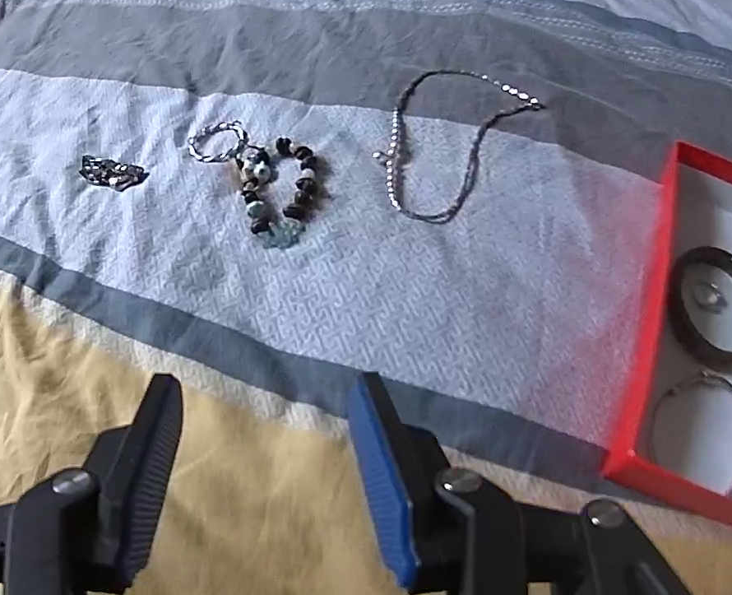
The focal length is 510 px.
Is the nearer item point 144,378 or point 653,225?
point 144,378

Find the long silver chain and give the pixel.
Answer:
[447, 144]

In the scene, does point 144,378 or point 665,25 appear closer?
point 144,378

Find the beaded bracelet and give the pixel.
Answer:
[281, 186]

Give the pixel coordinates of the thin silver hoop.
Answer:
[700,427]

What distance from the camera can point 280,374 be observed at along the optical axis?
23.4 cm

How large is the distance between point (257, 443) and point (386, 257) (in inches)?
4.52

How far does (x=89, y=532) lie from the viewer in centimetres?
6.6

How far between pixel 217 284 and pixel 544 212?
190mm

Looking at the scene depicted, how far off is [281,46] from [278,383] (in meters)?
0.299

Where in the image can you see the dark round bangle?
[718, 349]

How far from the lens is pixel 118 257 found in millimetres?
272

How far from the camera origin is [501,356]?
0.771ft

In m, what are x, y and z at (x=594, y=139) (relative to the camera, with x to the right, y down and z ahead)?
(0.161, -0.102, 0.311)

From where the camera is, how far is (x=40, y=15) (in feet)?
1.569

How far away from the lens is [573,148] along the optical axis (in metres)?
0.306

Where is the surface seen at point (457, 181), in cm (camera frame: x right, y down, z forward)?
(5.6, -6.7, 29.4)

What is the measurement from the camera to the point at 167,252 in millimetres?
272

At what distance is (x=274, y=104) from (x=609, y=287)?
25.4 cm

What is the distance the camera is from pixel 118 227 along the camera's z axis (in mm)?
284

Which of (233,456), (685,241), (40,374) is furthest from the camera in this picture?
(685,241)
